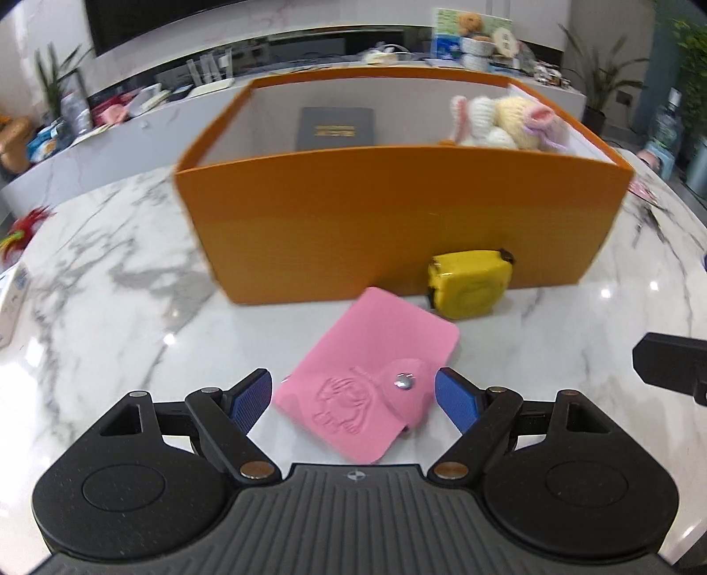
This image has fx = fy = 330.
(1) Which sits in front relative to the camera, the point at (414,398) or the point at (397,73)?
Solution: the point at (414,398)
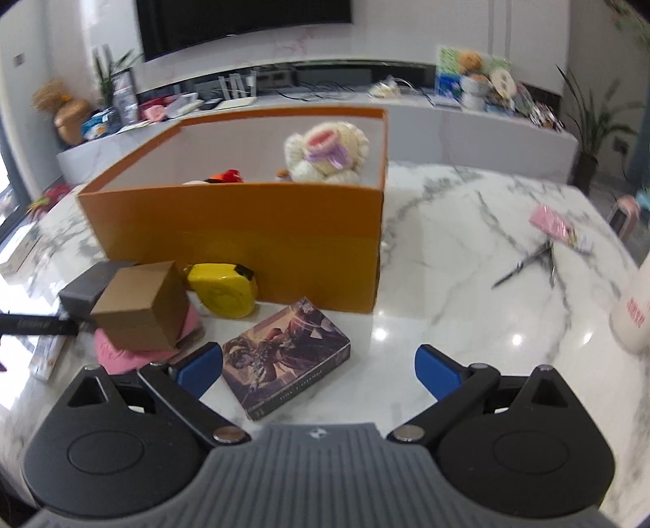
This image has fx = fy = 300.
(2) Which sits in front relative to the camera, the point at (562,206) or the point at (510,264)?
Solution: the point at (510,264)
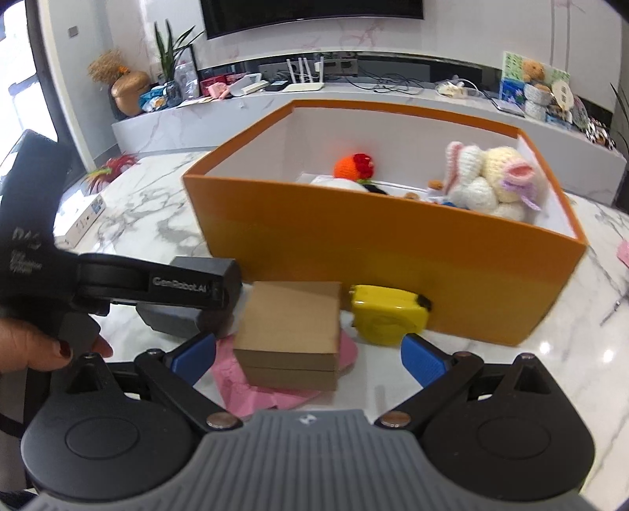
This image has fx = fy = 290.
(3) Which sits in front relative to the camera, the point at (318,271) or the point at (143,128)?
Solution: the point at (318,271)
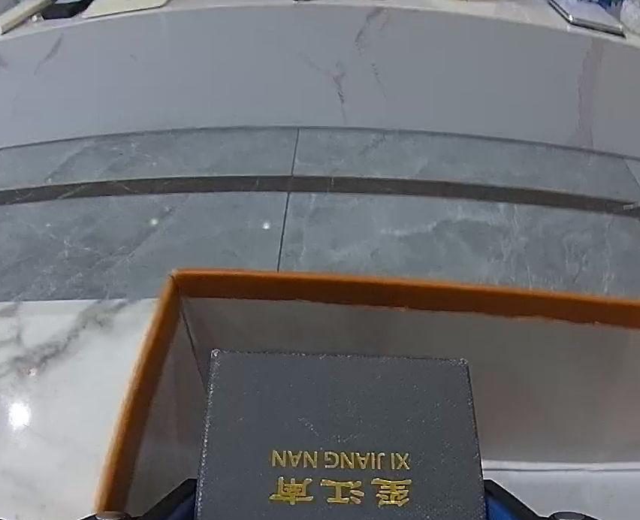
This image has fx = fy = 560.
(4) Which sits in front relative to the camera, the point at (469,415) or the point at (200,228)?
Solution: the point at (469,415)
